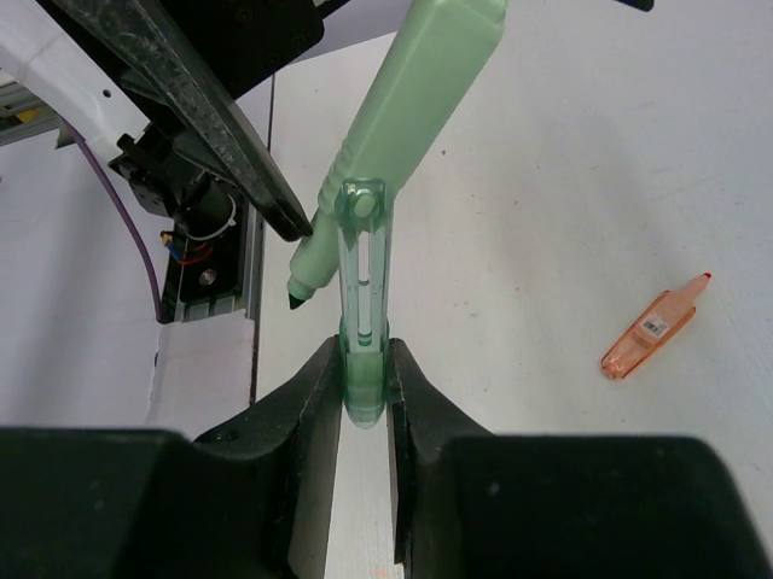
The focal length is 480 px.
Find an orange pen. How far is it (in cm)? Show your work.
Position in the image: (672, 310)
Edges: (645, 311), (670, 337)
Apparent size = sqrt((670 - 645)^2 + (337 - 311)^2) = 36 px
True size: about 2.5 cm
Distance = focal length * true size / apparent size = 480 * 2.5 / 36 = 33.3 cm
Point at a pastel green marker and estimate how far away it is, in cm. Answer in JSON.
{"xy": [447, 39], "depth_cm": 7.4}
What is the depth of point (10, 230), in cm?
66.3
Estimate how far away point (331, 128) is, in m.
0.58
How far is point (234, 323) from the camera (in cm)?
46.9
